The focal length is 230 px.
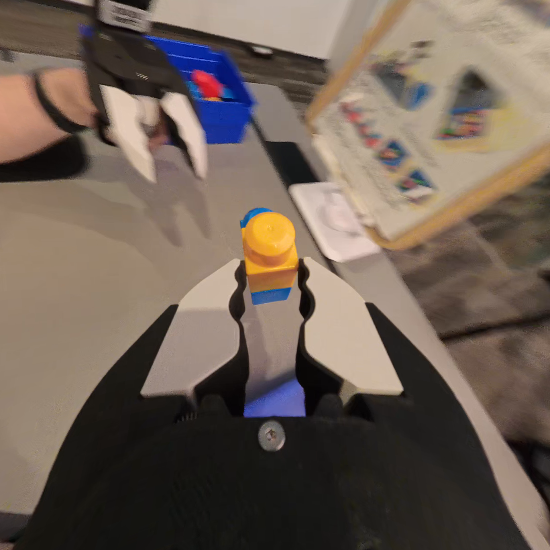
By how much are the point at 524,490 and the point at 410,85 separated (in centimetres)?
70.7

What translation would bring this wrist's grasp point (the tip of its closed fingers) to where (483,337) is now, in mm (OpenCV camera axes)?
(1443, 438, 1453)

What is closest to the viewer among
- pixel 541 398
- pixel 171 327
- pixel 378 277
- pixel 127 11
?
pixel 171 327

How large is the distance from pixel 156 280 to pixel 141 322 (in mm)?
69

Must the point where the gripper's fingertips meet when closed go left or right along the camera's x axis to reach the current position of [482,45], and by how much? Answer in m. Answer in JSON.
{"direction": "right", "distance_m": 0.256}

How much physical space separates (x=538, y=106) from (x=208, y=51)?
25.19 inches

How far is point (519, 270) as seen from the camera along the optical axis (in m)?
2.171

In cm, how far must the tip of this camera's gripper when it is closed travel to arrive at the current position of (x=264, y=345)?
26.5

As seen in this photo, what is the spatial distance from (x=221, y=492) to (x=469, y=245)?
8.920 feet

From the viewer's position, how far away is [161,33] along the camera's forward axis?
2080 millimetres

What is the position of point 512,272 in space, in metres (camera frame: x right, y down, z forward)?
(2.173, -0.025, 2.115)

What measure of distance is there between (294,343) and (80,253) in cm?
36.6

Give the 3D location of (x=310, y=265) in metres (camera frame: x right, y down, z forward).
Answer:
(0.019, -0.005, 0.120)

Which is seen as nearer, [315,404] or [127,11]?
[127,11]

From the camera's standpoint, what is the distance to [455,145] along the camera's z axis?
305 millimetres

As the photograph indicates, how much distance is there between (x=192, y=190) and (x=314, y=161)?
36.2 centimetres

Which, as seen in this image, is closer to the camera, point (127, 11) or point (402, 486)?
point (402, 486)

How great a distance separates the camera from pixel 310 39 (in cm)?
265.6

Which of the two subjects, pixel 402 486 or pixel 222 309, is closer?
pixel 402 486

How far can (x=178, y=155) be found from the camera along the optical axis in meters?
0.503

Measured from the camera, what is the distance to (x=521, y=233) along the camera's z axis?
8.336ft

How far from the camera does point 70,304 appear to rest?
1.051 feet

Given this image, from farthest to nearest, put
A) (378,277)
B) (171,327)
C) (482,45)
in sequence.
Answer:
1. (378,277)
2. (482,45)
3. (171,327)

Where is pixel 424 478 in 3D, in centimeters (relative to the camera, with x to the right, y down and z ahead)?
(2.9, 3.9, 4.4)

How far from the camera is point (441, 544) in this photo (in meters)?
0.037

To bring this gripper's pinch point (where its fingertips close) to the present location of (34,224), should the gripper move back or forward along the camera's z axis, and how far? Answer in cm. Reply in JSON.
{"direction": "forward", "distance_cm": 20.7}

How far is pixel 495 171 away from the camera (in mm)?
280
